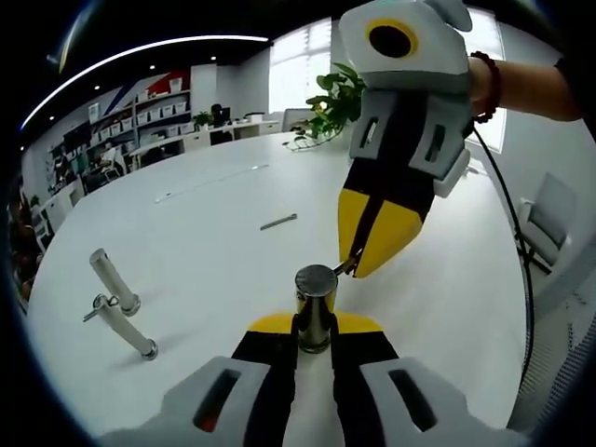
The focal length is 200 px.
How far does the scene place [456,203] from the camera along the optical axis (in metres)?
0.332

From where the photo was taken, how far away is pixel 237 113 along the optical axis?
458.5 cm

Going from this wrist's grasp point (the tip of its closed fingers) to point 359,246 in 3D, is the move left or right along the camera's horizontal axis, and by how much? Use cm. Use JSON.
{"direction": "right", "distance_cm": 2.5}

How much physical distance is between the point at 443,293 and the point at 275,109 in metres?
4.405

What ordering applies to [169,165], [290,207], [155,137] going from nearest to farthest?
1. [290,207]
2. [169,165]
3. [155,137]

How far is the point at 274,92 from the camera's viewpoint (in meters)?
3.454

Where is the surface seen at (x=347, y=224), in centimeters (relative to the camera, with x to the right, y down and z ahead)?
(2.1, -0.1, 11.1)

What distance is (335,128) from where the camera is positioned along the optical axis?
650mm

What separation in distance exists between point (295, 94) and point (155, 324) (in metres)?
3.937

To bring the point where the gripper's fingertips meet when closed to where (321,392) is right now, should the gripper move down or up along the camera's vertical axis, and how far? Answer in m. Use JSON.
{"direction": "down", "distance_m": 0.042}

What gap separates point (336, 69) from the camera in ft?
7.285

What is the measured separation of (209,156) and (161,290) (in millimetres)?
618

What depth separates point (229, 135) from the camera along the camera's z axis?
10.887 feet

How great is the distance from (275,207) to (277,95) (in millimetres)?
4206

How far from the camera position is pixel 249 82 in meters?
3.825

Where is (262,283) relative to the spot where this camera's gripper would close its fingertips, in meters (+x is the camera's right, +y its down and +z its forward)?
(-0.046, -0.009, 0.049)

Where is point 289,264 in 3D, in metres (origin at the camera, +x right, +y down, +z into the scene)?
(-0.020, 0.036, 0.187)

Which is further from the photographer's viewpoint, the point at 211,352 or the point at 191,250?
the point at 191,250

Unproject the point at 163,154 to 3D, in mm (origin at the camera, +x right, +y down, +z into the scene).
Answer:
(-2853, -1413, 2855)

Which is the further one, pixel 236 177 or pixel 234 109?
pixel 234 109

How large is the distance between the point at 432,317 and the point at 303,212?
0.204 m

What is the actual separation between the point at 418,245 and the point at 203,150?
925 mm

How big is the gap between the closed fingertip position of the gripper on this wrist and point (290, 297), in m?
0.042

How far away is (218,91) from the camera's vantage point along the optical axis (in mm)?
3896

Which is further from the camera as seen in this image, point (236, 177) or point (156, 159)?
point (156, 159)

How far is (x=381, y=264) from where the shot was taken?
99mm

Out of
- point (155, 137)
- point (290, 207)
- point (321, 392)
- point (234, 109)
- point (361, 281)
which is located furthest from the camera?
point (234, 109)
